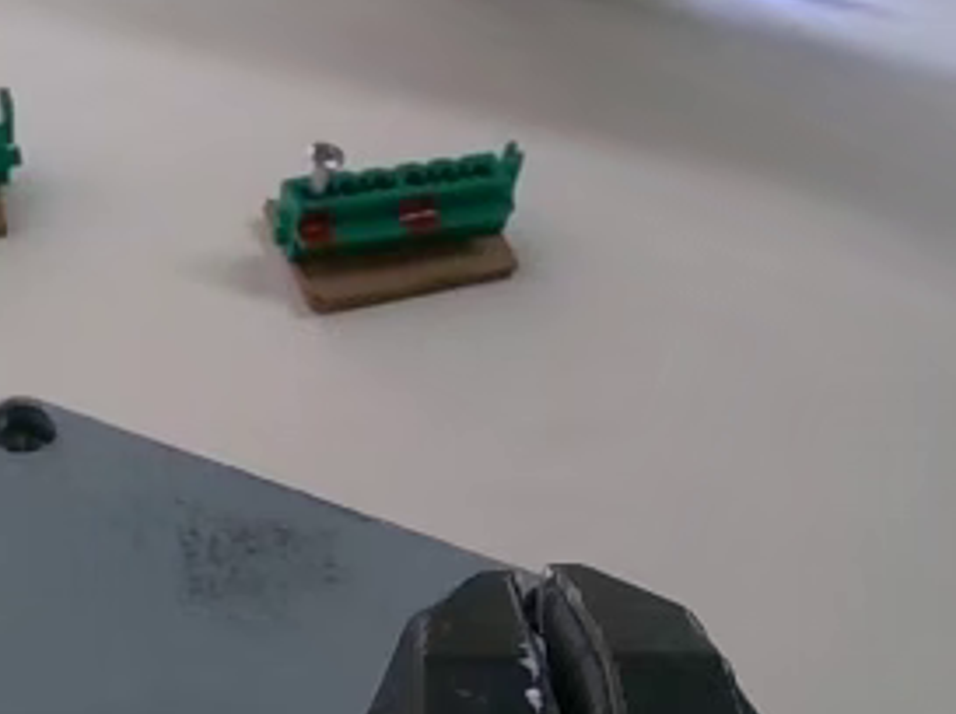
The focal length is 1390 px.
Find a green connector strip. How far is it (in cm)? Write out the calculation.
Position in the image: (442, 201)
Opposite edges: (275, 223), (514, 188)
Apparent size = √((514 − 275)² + (223 − 188)²) = 242 px
Real size ≈ 4.3 cm
Distance = focal length × real size / apparent size = 1390 × 4.3 / 242 = 24.7 cm
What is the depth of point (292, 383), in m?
0.23
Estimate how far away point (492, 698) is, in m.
0.07
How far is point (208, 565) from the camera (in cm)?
13.5
